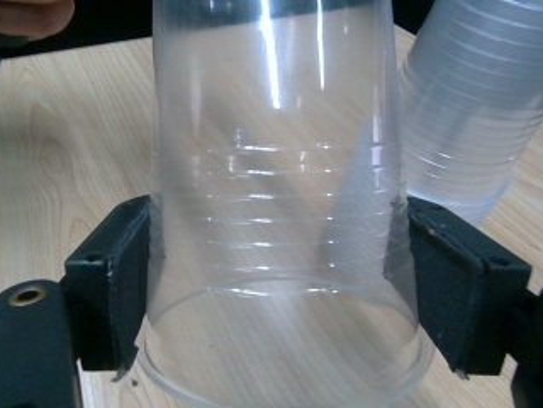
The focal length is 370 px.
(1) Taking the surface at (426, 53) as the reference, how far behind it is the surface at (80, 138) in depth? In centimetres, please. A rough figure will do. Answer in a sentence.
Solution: The gap is 15 cm.
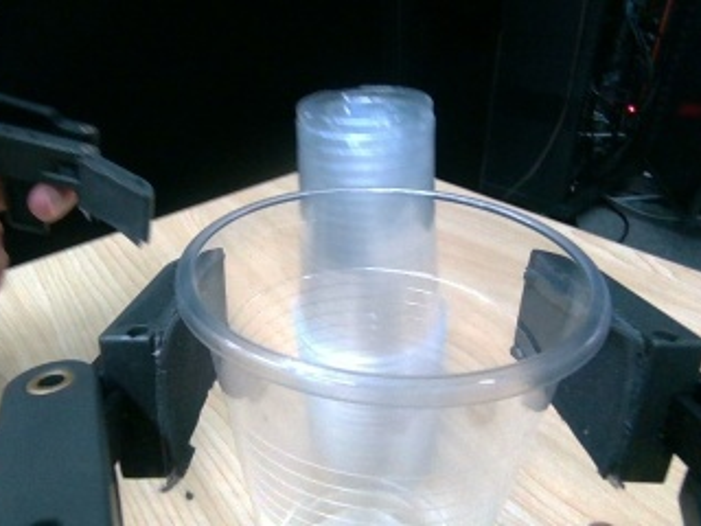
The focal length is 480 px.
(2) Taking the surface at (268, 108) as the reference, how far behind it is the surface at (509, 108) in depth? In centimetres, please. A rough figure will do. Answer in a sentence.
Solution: The gap is 29 cm.
